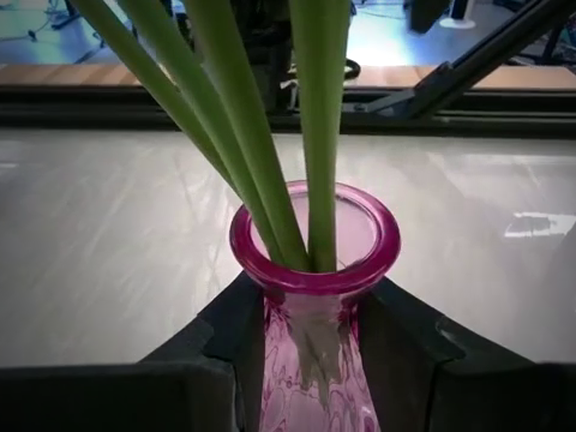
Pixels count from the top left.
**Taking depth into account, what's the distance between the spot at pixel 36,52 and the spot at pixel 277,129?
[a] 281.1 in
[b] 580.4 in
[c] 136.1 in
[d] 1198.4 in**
c

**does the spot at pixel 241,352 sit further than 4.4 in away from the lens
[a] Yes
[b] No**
b

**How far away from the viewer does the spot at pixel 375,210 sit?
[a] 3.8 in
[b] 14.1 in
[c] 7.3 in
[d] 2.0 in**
a

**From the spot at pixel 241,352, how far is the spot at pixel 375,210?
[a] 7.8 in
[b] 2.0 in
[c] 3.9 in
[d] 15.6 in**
b

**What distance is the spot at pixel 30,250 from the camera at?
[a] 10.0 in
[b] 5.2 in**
a

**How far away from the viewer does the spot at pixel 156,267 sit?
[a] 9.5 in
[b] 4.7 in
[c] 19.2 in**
a

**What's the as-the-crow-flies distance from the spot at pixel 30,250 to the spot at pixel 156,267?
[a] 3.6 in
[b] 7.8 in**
a

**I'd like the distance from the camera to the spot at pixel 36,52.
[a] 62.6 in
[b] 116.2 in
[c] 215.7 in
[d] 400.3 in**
b

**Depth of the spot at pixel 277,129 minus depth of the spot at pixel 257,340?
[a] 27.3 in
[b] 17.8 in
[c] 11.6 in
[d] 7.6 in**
c

